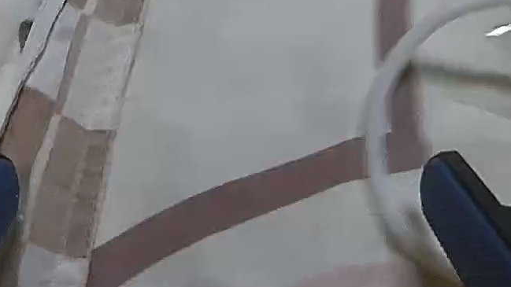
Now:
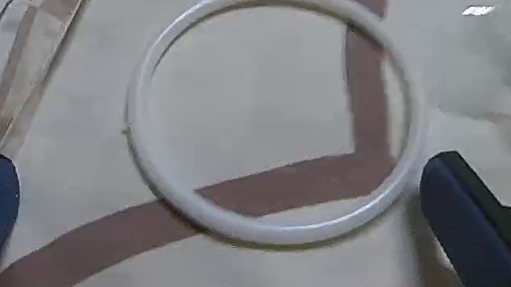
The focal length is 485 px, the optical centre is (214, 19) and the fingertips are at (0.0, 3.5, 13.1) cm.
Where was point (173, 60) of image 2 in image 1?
[219, 57]
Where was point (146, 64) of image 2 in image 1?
[195, 63]
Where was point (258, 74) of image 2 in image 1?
[298, 66]
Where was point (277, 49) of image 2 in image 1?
[313, 42]
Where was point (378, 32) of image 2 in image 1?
[407, 21]
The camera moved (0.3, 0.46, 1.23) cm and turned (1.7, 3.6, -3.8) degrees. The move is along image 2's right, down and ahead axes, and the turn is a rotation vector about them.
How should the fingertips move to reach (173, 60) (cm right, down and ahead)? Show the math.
Same point in image 1: (219, 57)
Lens distortion: too large to triangulate
Depth by eye ≈ 13.8 cm
Right of the camera = (x − centre x) × depth ÷ focal length = (173 − 214) × 13.8 ÷ 485 = -1.2 cm
Down from the camera = (y − centre y) × depth ÷ focal length = (60 − 19) × 13.8 ÷ 485 = 1.2 cm
Offset = (right, down, depth) − fingertips = (-1.2, 1.2, 13.8) − (0.0, 3.5, 13.1) = (-1.2, -2.3, 0.7) cm
Would the fingertips close on that exact spot? no
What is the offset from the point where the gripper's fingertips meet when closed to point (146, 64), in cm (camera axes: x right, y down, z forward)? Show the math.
Same point in image 1: (195, 63)
Lens distortion: small
Without the rotation = (195, 63) rotated by (-1.7, -3.6, 3.8) degrees = (161, 75)
Disparity in x = 161 − 146 = 15 px
Pixels from centre = 161 − 214 = -53 px
Depth = (focal length × move right − pixels from centre × move ahead) ÷ disparity = (485 × 0.3 − (-53) × 1.23) ÷ 15 = (145.5 − (-65.19)) ÷ 15 = 210.69 ÷ 15 = 14.0 cm
Right of the camera = (x − centre x) × depth ÷ focal length = (146 − 214) × 14.0 ÷ 485 = -2.0 cm
Down from the camera = (y − centre y) × depth ÷ focal length = (64 − 19) × 14.0 ÷ 485 = 1.3 cm
Offset = (right, down, depth) − fingertips = (-2.0, 1.3, 14.0) − (0.0, 3.5, 13.1) = (-2.0, -2.2, 0.9) cm
Would the fingertips close on that exact spot? no
